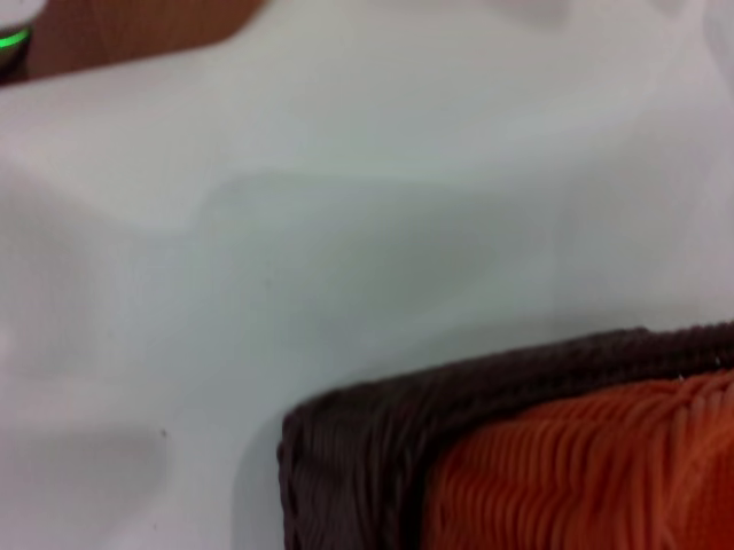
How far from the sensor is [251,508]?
0.287 m

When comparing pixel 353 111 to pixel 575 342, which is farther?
pixel 575 342

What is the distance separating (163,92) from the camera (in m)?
0.254

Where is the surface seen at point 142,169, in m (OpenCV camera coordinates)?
(-0.083, -0.039, 0.252)

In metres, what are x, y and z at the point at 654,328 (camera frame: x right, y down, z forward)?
(0.172, 0.032, 0.430)

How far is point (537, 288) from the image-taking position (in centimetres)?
37.0

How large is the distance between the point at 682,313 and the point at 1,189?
38.7 cm

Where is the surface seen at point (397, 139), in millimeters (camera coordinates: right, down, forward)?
(10, -62, 312)

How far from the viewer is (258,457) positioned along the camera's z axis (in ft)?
0.942

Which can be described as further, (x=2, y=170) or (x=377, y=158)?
(x=377, y=158)

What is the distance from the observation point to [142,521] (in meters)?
0.263

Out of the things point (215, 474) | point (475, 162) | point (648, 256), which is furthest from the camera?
point (648, 256)

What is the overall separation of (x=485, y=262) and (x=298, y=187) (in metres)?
0.111

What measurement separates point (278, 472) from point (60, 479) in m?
0.084

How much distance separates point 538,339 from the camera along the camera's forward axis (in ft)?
1.226

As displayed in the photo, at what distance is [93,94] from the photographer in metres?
0.241

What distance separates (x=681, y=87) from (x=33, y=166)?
0.363 m

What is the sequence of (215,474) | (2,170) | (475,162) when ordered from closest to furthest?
1. (2,170)
2. (215,474)
3. (475,162)

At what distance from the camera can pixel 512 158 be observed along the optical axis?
0.352 metres

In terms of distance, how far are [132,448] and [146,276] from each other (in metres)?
0.064

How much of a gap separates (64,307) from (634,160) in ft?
1.033

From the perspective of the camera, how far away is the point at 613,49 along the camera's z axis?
1.267ft
